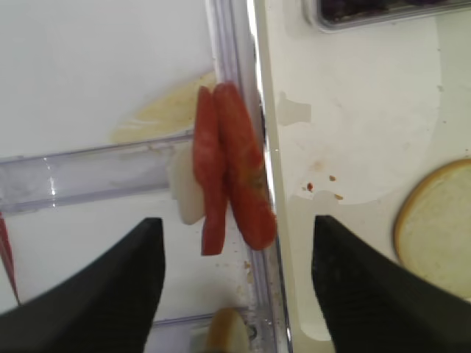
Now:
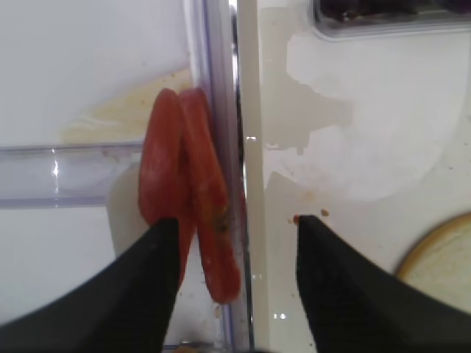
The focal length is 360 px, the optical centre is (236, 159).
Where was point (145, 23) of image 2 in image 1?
[176, 38]
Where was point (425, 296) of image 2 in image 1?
on the gripper
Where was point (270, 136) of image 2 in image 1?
[282, 119]
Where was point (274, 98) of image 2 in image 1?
[283, 87]
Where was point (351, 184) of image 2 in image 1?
[351, 151]
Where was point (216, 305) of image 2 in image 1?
[248, 271]
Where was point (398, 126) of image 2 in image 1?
[382, 100]
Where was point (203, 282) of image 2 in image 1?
[236, 249]
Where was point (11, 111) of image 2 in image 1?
[69, 120]
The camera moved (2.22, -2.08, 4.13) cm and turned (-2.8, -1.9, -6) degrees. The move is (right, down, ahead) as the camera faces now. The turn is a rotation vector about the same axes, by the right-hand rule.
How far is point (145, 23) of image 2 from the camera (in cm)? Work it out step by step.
Match in image 1: (176, 38)
Lens distortion: small
Corrected for the turn = (176, 38) rotated by (2.8, 1.9, 6) degrees = (201, 14)
Disparity in x = 201 - 145 = 56 px
Pixels from centre = 201 - 236 = -35 px
Depth = (focal length · move right - pixels from centre · move ahead) / disparity = (360 · 2.22 - (-35) · 4.13) / 56 = (799.2 - (-144.55)) / 56 = 943.75 / 56 = 16.9 cm
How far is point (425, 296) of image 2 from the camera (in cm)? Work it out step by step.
Match in image 1: it moves with the camera, so can't triangulate
Depth ≈ 7.1 cm
